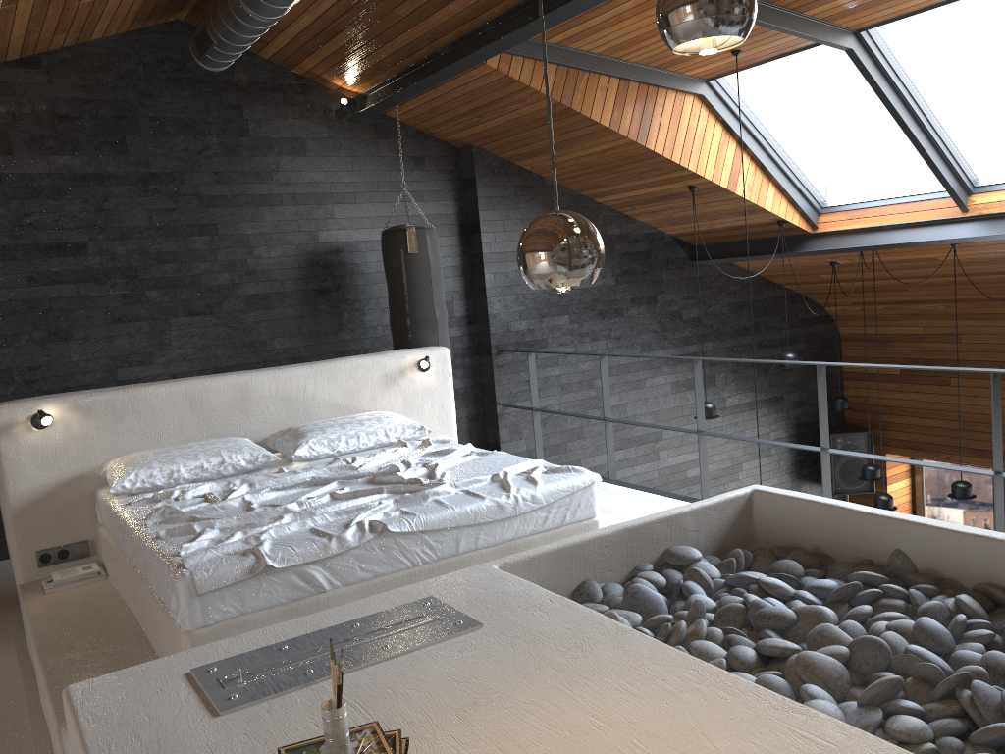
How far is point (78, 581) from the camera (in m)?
4.30
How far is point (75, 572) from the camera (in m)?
4.30
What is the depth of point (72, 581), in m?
4.29
